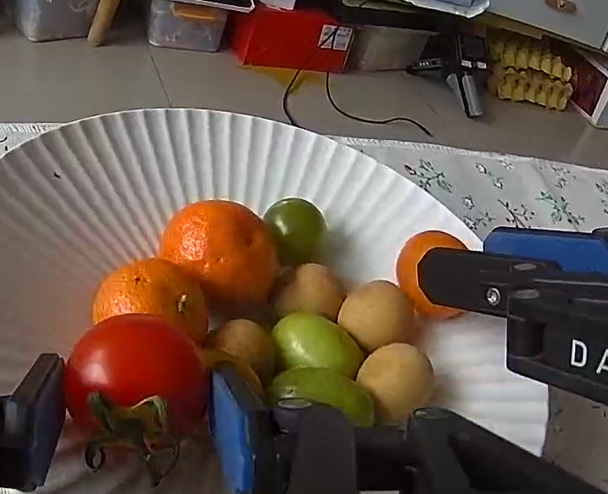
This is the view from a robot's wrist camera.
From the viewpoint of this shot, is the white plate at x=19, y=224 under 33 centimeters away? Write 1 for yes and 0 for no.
1
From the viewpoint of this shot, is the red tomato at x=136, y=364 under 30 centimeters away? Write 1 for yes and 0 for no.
1
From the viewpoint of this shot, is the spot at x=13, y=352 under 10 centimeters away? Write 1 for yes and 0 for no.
0
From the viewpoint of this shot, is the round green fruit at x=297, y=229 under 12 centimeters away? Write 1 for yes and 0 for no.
0
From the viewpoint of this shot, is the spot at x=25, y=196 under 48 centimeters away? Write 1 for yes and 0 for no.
1
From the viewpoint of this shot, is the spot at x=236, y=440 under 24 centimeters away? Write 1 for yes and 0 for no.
1
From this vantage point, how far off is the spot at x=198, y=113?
Along the camera's viewing axis, the spot at x=198, y=113 is 27.0 centimeters out.
